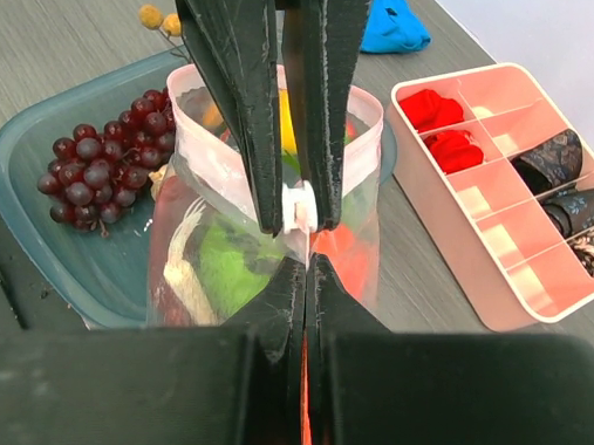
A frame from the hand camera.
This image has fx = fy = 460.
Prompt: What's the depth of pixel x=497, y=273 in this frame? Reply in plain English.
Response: Around 445 mm.

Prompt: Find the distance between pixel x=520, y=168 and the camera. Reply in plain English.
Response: I'd estimate 543 mm.

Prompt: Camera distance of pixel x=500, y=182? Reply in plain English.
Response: About 549 mm.

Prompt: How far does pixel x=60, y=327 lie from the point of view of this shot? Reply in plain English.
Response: I'd say 412 mm.

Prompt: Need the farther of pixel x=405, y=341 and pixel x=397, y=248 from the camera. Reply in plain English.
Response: Looks like pixel x=397, y=248.

